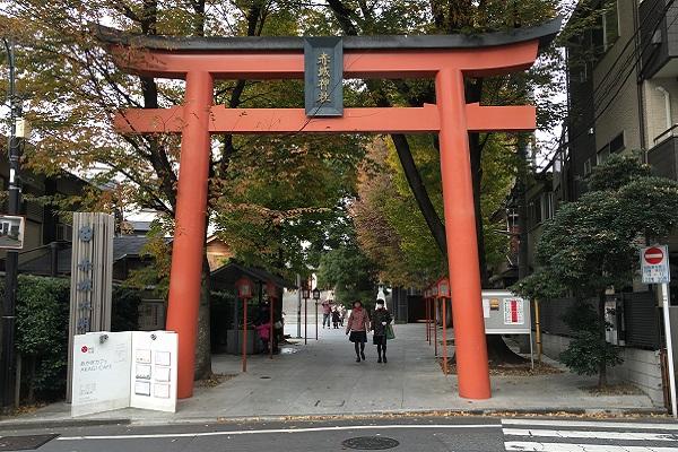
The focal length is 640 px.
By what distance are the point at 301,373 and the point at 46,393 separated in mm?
6018

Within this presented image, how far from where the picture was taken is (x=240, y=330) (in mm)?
22453

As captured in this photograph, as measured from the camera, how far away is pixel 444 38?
41.7 ft

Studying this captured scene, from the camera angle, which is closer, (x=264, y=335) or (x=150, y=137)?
(x=150, y=137)

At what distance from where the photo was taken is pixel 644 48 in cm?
1434

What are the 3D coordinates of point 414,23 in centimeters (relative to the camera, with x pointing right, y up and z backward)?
(187, 503, -1580)

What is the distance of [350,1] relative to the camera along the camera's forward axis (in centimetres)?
1570

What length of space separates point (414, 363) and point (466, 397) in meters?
6.49

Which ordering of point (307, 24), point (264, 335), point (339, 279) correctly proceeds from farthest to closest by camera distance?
1. point (339, 279)
2. point (264, 335)
3. point (307, 24)

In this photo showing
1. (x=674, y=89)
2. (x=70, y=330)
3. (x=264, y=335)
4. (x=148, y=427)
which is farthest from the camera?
(x=264, y=335)

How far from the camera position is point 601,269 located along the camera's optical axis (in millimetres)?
11812

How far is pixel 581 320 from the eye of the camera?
41.4 feet

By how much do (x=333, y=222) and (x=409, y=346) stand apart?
677 centimetres

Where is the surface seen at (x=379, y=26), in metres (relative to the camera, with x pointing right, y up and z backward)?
(0.96, 4.77, -15.23)

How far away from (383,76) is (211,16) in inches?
184

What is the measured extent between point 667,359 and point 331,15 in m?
11.2

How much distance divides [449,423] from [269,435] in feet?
9.17

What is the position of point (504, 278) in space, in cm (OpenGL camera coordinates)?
(841, -267, -3234)

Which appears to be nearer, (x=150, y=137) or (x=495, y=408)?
(x=495, y=408)

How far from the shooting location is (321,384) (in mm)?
14141

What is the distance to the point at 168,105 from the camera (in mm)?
17031

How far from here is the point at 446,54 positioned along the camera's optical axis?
12.8 metres

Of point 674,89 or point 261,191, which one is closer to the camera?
point 674,89
